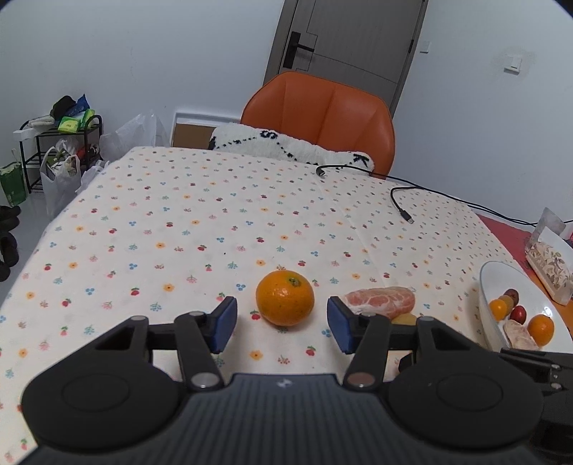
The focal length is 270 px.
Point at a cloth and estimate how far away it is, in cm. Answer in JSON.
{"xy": [233, 137], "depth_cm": 69.4}
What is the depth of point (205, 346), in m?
0.078
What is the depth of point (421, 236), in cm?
33.9
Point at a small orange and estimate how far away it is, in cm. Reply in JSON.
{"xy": [498, 307], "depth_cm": 20.7}
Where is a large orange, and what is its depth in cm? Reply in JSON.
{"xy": [285, 296], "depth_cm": 16.4}
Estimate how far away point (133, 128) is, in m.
1.160
